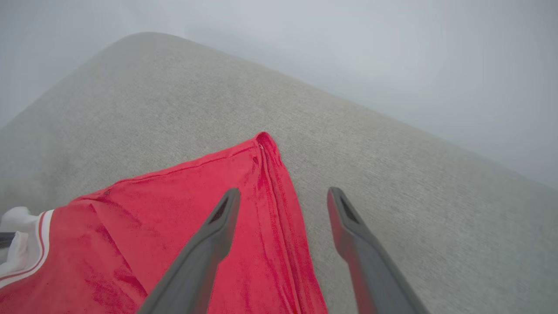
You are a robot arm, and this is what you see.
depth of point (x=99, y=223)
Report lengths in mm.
241
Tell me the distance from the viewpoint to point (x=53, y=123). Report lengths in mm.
338
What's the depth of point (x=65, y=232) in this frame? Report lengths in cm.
24.2
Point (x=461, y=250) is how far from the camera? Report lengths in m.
0.210
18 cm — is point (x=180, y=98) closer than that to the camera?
no
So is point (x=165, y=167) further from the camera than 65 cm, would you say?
no
